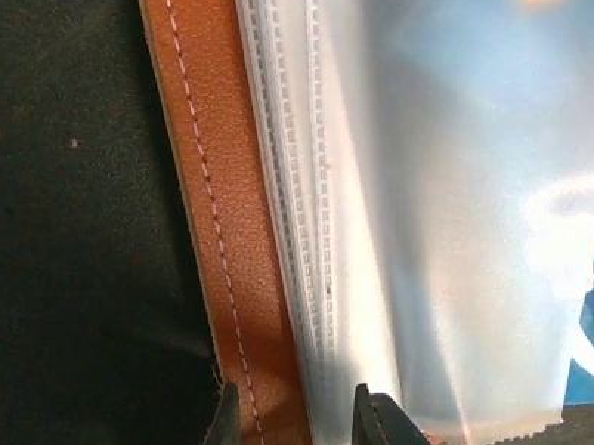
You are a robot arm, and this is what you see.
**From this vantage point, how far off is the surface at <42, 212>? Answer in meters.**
0.082 meters

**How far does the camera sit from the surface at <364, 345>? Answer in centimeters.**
9.3 centimeters

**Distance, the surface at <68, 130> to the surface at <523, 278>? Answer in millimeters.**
75 millimeters

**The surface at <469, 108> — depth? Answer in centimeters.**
8.7 centimeters

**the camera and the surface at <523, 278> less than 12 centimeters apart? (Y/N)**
Y

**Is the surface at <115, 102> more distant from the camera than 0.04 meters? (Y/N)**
Y

